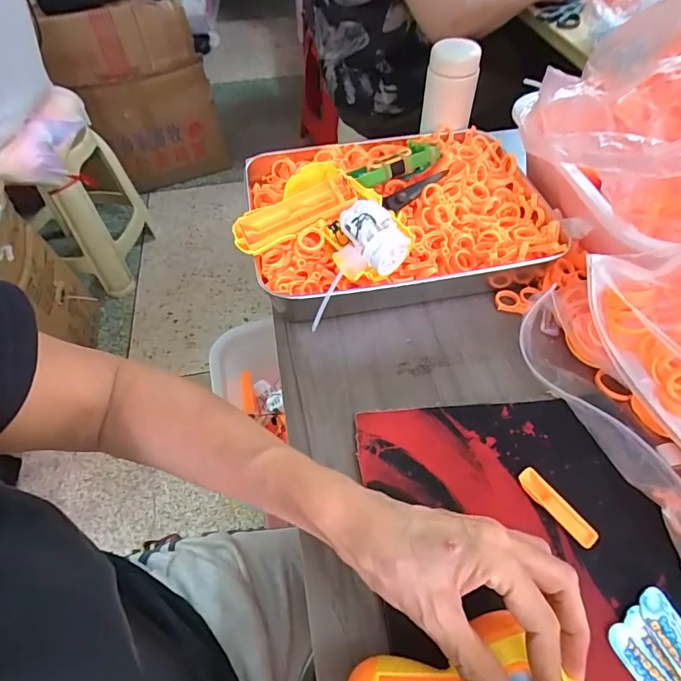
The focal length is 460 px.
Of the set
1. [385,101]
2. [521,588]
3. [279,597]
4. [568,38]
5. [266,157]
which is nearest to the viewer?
[521,588]

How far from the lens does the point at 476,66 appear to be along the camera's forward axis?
0.520m

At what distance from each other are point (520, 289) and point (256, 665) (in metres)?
0.422

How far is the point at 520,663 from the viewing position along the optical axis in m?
0.235

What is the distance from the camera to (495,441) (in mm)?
371

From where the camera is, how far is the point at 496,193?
1.684 feet

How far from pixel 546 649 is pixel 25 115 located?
1.434 meters

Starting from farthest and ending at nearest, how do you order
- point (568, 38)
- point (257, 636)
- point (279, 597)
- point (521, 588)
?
point (568, 38) → point (279, 597) → point (257, 636) → point (521, 588)

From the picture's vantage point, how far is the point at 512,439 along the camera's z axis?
1.223 feet

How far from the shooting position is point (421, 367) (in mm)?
418

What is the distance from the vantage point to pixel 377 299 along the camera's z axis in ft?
1.487

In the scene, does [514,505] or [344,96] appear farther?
[344,96]

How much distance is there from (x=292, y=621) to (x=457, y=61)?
62.0 centimetres

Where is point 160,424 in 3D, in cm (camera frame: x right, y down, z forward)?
(-11.9, 5.6, 30.0)

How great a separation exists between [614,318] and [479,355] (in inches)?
4.54

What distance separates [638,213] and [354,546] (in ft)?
1.230

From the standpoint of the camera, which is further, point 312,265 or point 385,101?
point 385,101

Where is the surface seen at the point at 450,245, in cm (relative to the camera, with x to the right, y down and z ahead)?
(11.0, -9.6, 45.8)

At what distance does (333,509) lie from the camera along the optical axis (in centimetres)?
25.3

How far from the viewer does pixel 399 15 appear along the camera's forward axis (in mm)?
943

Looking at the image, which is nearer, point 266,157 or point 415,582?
point 415,582

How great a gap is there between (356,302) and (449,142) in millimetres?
266

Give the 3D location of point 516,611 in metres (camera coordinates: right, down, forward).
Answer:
(0.086, 0.132, 0.223)
